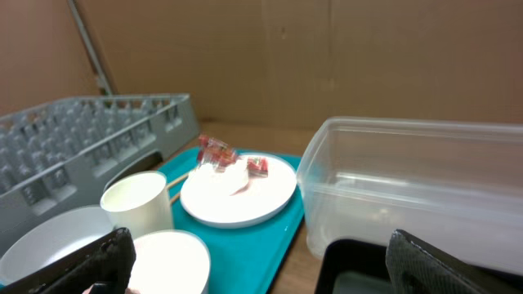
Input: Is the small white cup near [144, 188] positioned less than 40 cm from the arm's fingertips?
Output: Yes
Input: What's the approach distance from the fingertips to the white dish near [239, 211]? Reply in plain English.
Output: About 24.7 cm along the axis.
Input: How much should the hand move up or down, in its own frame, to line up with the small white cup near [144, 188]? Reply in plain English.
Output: Move the gripper 12.2 cm down.
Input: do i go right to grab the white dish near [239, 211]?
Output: No
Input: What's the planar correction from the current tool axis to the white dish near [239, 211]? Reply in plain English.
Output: Go 3.2 cm left and 18.1 cm down.
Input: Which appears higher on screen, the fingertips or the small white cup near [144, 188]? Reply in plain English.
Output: In the camera image, the small white cup near [144, 188] appears higher than the fingertips.
